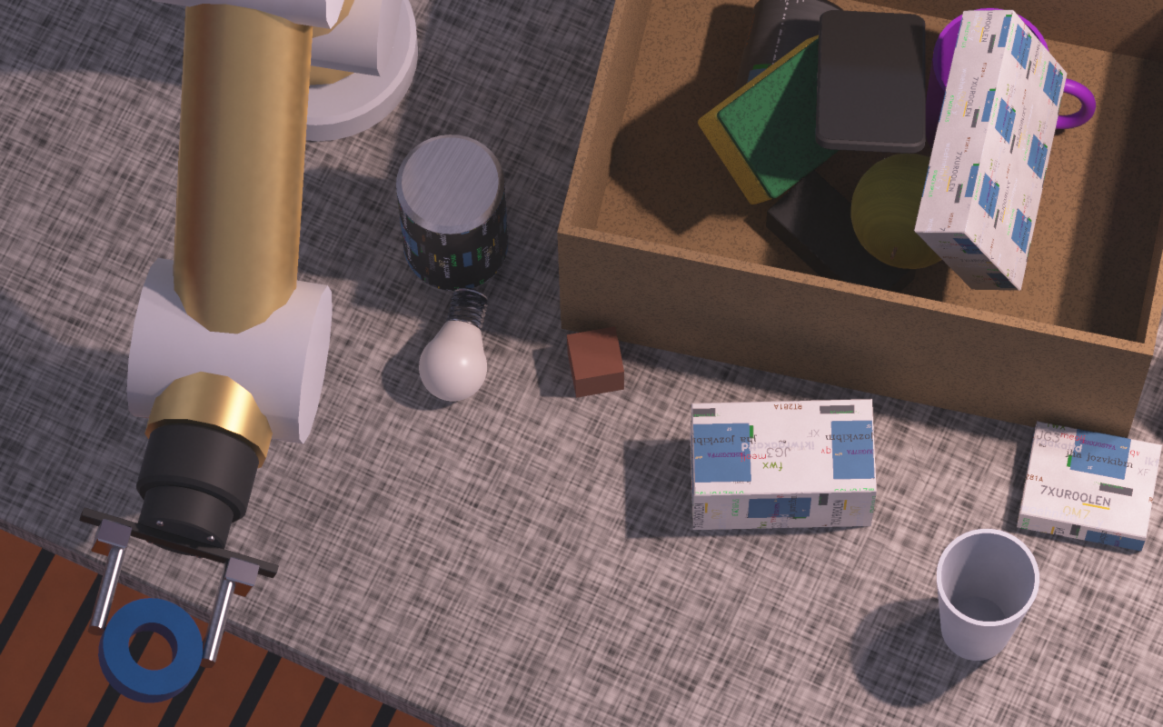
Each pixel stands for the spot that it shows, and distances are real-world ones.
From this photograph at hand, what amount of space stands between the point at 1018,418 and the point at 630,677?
325mm

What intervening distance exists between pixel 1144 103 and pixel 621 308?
1.371 ft

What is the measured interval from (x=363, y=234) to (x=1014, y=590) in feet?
1.73

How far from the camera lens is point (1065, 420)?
2.96m

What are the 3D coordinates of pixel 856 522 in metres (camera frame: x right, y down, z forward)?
(0.188, 0.109, 2.952)

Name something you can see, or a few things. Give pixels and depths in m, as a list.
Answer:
- bulb [457,349]: 2.960 m
- phone [871,82]: 2.906 m

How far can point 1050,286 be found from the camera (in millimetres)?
3020

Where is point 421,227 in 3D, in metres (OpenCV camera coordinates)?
(-0.109, -0.092, 2.931)

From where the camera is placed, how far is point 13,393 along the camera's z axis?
3.00 metres

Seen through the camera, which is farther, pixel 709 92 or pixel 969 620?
pixel 709 92

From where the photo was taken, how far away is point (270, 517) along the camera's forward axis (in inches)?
116.77

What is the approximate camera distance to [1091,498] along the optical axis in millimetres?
2934

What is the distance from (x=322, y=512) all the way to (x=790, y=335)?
34.4cm

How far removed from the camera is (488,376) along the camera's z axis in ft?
9.85

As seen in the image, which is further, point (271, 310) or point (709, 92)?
point (709, 92)

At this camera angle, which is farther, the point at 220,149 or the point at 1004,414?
the point at 1004,414

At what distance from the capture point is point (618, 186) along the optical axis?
10.011ft

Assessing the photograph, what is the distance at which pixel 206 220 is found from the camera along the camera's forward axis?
9.114 feet
